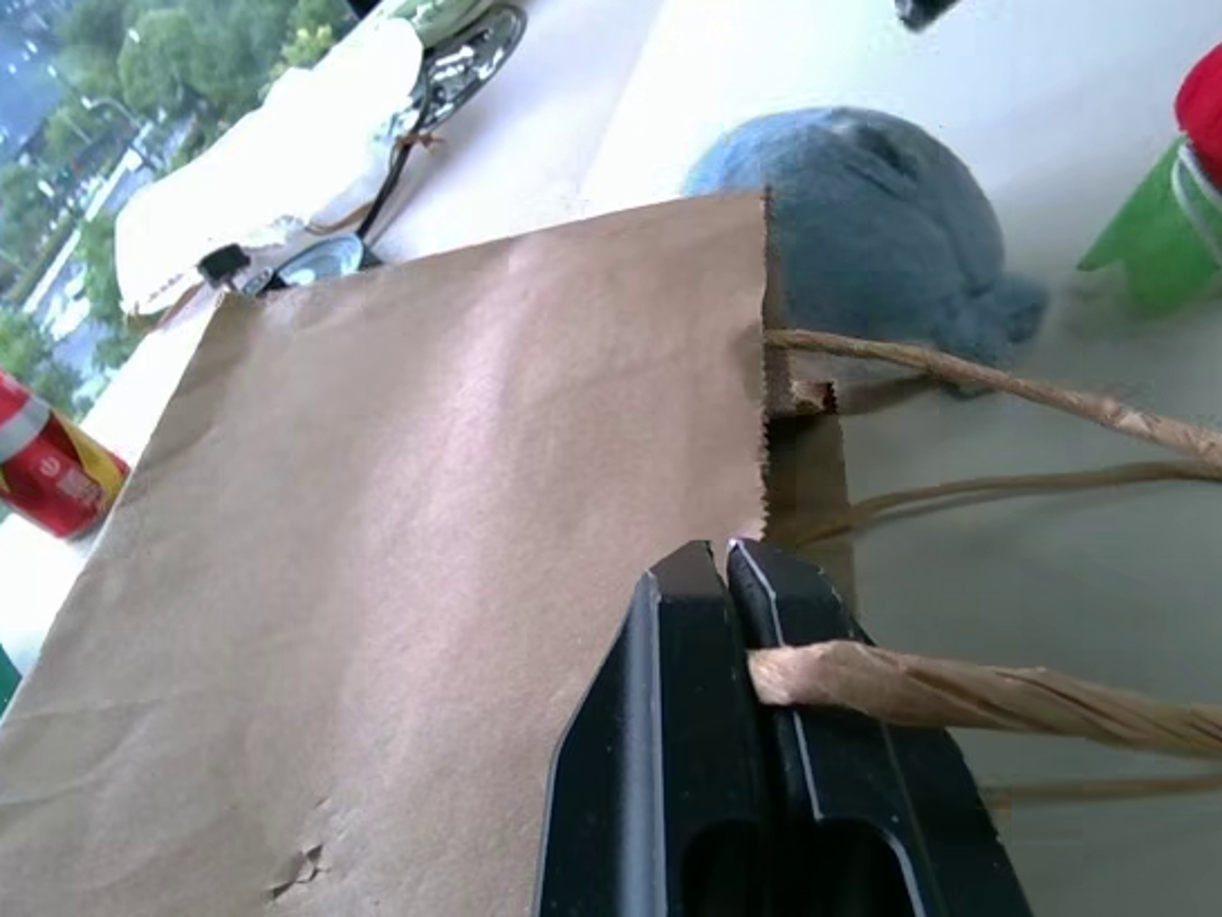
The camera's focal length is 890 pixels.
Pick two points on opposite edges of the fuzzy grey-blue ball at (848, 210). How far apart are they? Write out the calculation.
Actual size: about 7.6 cm
Edge pixels: (775, 112), (954, 353)
Apparent size = sqrt((954 - 775)^2 + (353 - 112)^2) = 300 px
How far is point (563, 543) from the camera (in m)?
0.143
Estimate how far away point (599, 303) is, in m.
0.178
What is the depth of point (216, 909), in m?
0.123
